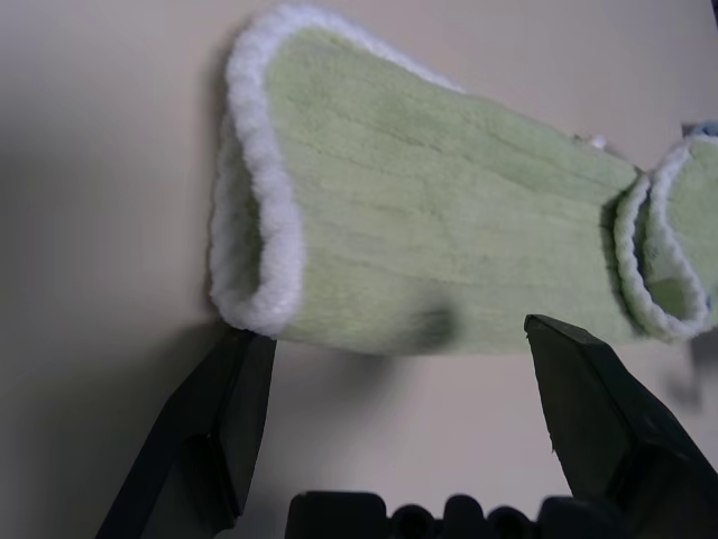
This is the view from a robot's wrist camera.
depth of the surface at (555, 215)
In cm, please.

I'd say 21.5 cm.

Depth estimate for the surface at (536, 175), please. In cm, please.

Estimated at 20.1 cm.

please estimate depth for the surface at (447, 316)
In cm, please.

It's 16.1 cm away.

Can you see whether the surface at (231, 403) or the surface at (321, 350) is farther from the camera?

It's the surface at (321, 350).

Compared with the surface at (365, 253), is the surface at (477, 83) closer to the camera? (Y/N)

N

